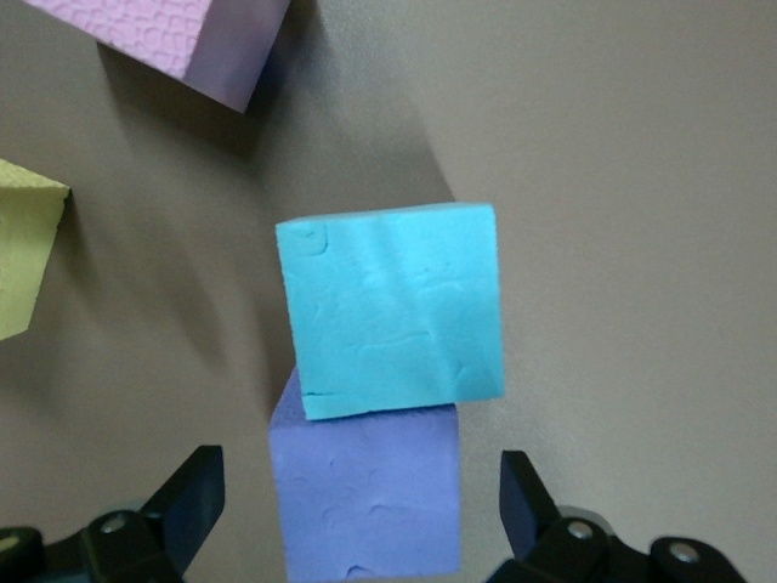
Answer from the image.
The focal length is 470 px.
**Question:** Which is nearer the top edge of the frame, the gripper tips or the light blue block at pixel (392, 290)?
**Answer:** the light blue block at pixel (392, 290)

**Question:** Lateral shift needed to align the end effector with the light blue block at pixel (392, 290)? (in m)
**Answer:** right: 0.01 m

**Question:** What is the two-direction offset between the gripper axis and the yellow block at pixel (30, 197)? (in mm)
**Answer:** left: 116 mm / up: 97 mm

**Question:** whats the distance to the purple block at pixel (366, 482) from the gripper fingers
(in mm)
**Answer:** 17 mm

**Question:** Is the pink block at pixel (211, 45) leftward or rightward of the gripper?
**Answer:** left

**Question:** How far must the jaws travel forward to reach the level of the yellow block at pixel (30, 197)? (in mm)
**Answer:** 8 mm

